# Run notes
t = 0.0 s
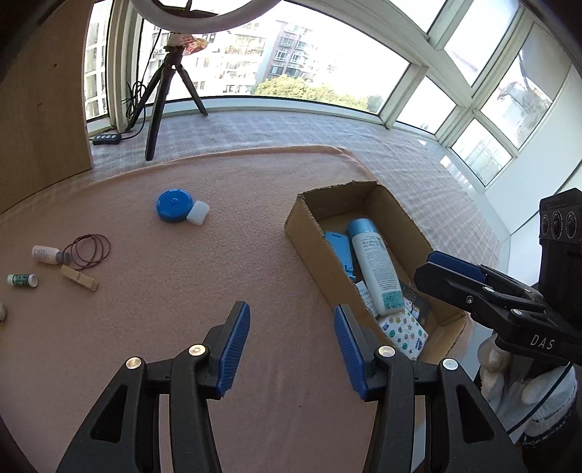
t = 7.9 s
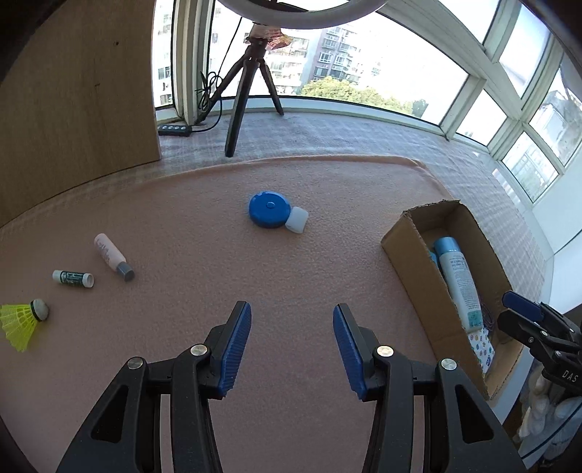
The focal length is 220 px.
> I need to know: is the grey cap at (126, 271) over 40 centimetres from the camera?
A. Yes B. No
B
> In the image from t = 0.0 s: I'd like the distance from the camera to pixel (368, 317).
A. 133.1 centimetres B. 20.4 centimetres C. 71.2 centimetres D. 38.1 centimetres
B
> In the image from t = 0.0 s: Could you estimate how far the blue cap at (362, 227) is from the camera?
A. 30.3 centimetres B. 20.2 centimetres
A
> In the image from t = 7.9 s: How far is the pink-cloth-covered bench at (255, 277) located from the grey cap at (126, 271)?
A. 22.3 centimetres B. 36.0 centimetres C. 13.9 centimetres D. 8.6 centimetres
C
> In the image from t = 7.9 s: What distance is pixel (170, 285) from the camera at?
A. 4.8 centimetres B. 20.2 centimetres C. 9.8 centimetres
B
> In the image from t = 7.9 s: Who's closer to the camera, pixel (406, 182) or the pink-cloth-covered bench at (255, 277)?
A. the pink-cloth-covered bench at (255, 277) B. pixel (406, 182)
A
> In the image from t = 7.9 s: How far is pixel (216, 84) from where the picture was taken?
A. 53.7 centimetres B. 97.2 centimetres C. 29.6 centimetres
C
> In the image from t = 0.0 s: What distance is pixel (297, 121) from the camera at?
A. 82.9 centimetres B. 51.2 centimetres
B
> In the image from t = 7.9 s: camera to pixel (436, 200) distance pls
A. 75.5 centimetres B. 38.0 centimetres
B
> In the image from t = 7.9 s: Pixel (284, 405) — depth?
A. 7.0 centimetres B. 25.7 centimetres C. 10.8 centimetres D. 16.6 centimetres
D
